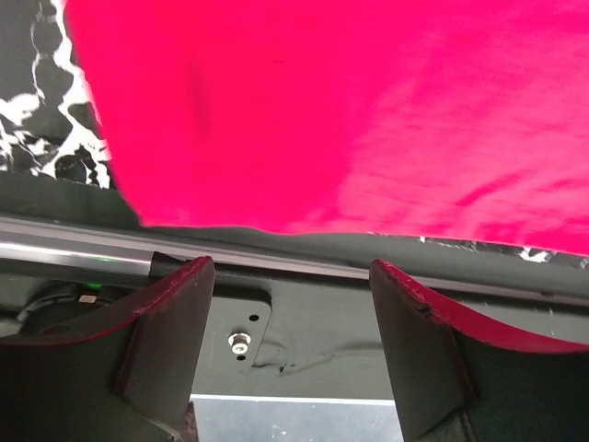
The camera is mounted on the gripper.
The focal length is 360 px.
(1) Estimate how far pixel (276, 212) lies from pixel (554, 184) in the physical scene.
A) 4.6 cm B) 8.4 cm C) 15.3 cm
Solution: C)
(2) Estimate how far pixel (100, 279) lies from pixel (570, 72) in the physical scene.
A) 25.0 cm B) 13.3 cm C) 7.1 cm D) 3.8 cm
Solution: A)
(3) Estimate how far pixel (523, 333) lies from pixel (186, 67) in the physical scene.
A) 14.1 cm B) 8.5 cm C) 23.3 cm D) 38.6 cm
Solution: A)
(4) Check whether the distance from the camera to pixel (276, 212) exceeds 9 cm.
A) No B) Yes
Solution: B)
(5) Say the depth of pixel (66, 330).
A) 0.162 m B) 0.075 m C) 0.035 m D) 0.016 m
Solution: B)
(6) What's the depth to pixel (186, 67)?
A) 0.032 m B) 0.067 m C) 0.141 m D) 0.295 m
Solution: C)
